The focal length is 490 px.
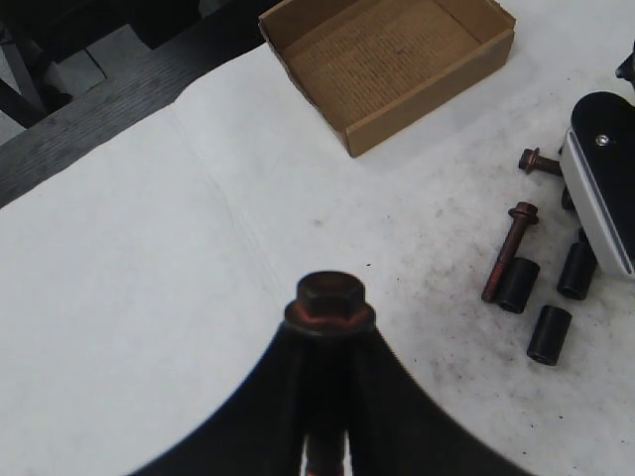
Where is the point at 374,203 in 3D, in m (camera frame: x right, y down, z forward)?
(0.044, -0.010, 0.381)

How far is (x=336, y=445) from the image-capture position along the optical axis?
106 millimetres

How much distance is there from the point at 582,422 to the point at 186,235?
30.8 cm

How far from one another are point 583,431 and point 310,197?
0.787 feet

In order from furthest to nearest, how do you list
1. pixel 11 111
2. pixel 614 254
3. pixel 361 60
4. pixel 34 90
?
pixel 34 90, pixel 11 111, pixel 361 60, pixel 614 254

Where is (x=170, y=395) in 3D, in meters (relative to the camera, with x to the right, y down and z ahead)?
(-0.106, 0.129, 0.354)

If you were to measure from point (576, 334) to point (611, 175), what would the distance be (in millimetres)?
153

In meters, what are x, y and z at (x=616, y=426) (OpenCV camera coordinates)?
(0.175, 0.124, 0.290)

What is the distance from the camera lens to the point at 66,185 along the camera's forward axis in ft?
1.489

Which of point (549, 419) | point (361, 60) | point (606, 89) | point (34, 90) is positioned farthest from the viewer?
point (34, 90)

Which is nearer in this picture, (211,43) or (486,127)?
(486,127)

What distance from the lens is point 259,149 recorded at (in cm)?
42.4

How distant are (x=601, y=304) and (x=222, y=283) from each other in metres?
0.264

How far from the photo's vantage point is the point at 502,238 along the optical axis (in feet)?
1.144

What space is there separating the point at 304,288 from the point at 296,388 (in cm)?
2.4

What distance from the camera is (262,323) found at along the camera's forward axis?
0.361m

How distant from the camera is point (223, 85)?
0.461 metres

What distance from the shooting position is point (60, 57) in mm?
1592

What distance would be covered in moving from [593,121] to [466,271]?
0.157 m

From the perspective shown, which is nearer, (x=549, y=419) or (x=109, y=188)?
(x=549, y=419)

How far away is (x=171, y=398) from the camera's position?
0.354 metres

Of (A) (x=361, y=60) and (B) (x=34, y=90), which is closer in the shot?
(A) (x=361, y=60)

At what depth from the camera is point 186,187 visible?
42.4cm
